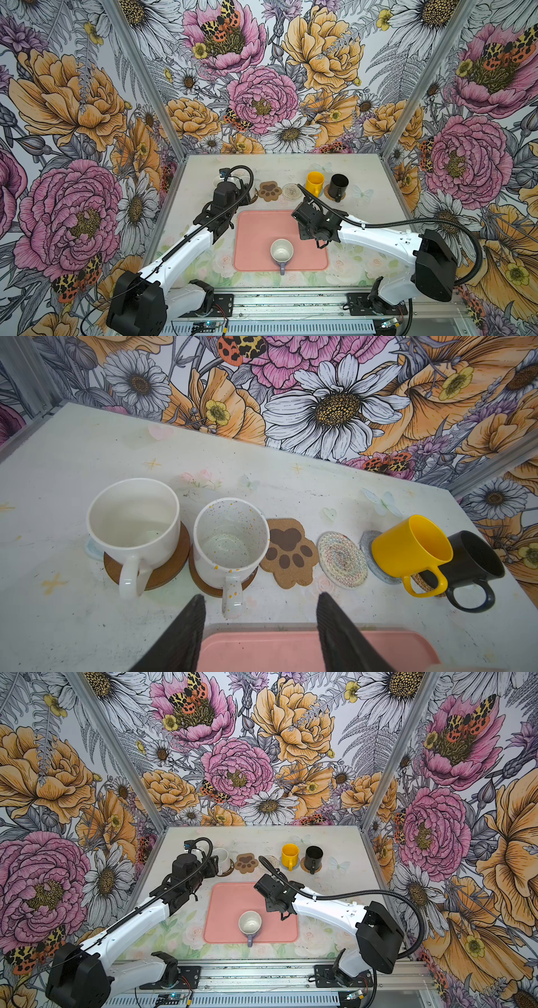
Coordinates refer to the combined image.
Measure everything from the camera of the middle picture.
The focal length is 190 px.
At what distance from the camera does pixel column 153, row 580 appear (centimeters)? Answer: ~25.3 cm
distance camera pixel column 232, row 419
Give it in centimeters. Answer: ~47.4 cm
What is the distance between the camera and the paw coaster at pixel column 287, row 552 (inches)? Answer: ~13.3 in
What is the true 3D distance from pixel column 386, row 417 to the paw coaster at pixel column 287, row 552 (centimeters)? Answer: ~41.3 cm
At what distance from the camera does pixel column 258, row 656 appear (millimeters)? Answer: ~245 mm
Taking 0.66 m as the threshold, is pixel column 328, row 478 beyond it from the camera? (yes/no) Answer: no
